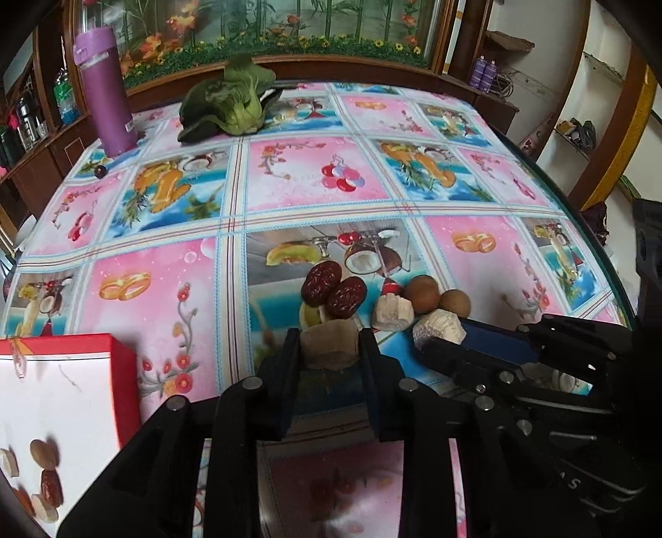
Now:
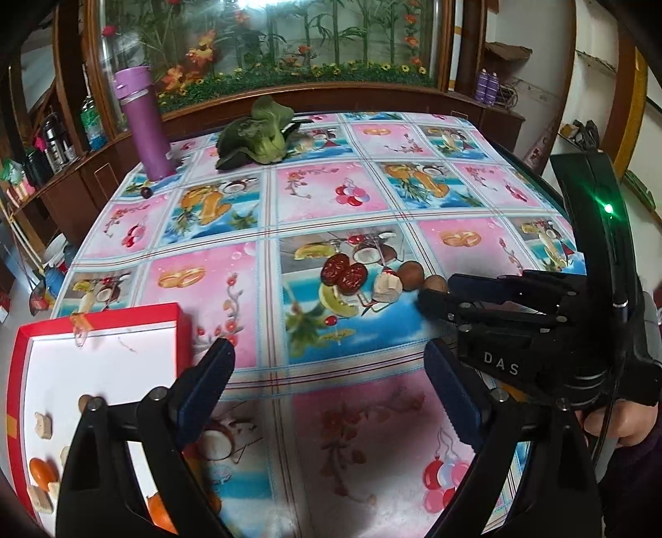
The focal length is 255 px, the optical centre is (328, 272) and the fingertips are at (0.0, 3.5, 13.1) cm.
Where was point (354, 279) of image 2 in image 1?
[350, 303]
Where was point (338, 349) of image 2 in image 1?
[327, 400]
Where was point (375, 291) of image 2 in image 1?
[378, 319]
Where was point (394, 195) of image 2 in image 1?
[394, 180]
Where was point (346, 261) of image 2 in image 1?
[338, 273]
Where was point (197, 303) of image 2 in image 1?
[142, 325]
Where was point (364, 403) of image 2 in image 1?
[362, 468]
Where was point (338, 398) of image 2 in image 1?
[329, 464]
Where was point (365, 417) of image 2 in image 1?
[363, 485]
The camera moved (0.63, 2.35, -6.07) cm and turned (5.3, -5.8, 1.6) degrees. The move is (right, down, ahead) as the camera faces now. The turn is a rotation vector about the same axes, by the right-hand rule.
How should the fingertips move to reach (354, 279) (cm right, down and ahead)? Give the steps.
In image 1: (350, 303)
Lens distortion: small
Without the rotation = (350, 303) rotated by (-5.3, 5.8, -1.6) degrees = (378, 327)
Disparity in y = 327 - 279 = 48 px
Pixels from centre = 327 - 272 = 55 px
Depth = (focal length × move down - pixels from centre × move ahead) / disparity = (255 × 2.35 - 55 × (-6.07)) / 48 = (599.25 - (-333.85)) / 48 = 933.1 / 48 = 19.4 cm
Right of the camera = (x - centre x) × depth / focal length = (354 - 328) × 19.4 / 255 = 2.0 cm
Down from the camera = (y - centre y) × depth / focal length = (279 - 272) × 19.4 / 255 = 0.5 cm
Offset = (right, down, depth) - fingertips = (2.0, 0.5, 19.4) - (0.0, 3.5, 13.1) = (2.0, -3.0, 6.3) cm
Between the fingers? no
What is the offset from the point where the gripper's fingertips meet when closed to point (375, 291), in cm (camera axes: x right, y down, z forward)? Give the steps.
In image 1: (378, 319)
Lens distortion: small
Without the rotation = (378, 319) rotated by (-5.3, 5.8, -1.6) degrees = (409, 344)
Disparity in y = 344 - 291 = 53 px
Pixels from centre = 344 - 272 = 72 px
Depth = (focal length × move down - pixels from centre × move ahead) / disparity = (255 × 2.35 - 72 × (-6.07)) / 53 = (599.25 - (-437.04)) / 53 = 1036.29 / 53 = 19.6 cm
Right of the camera = (x - centre x) × depth / focal length = (375 - 328) × 19.6 / 255 = 3.6 cm
Down from the camera = (y - centre y) × depth / focal length = (291 - 272) × 19.6 / 255 = 1.5 cm
Offset = (right, down, depth) - fingertips = (3.6, 1.5, 19.6) - (0.0, 3.5, 13.1) = (3.6, -2.0, 6.5) cm
Between the fingers? no
